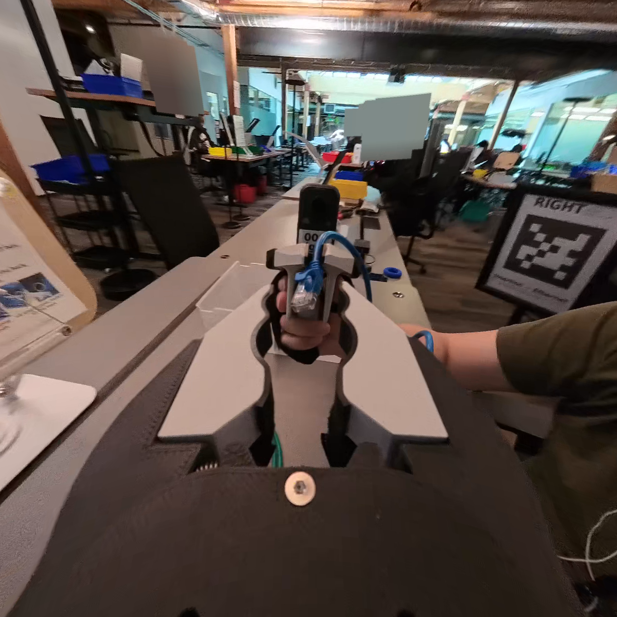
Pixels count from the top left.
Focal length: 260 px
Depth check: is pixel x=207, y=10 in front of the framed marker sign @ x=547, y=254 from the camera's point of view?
nope
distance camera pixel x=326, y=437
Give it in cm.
37.7 centimeters
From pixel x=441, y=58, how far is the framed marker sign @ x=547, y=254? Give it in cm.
633.4 centimeters
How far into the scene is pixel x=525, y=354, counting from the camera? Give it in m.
0.360 meters
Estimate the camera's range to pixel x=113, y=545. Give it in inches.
1.7 inches
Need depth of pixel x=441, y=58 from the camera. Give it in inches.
187.4 inches
